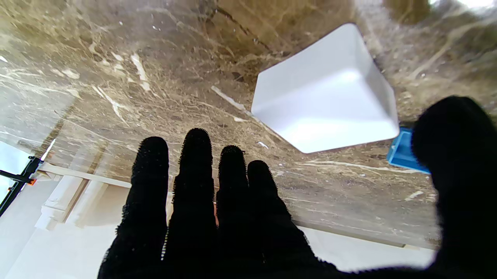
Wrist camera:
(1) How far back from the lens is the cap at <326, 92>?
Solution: 9.3 centimeters.
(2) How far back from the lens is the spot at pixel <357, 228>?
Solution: 47.0 centimeters.
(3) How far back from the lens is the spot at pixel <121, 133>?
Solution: 27.4 centimeters.
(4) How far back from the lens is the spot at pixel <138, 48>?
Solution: 13.7 centimeters.
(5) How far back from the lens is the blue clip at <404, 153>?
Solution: 15.7 centimeters.
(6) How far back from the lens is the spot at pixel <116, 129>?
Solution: 26.8 centimeters.
